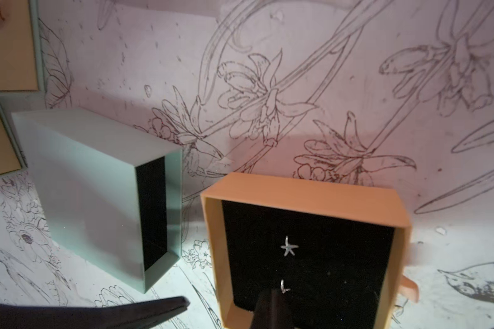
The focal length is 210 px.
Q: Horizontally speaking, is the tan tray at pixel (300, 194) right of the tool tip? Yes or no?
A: yes
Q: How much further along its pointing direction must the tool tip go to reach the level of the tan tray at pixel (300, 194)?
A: 2.1 cm
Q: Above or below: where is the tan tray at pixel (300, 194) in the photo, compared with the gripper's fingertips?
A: above
